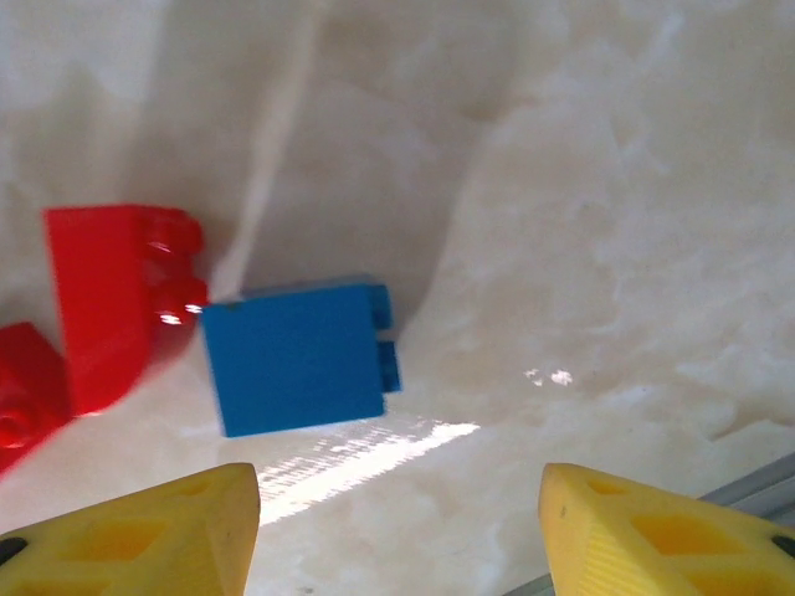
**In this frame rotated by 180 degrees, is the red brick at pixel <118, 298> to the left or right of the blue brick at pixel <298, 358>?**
Right

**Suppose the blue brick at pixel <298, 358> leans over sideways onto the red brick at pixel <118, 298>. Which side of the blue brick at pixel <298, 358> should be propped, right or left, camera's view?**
Left

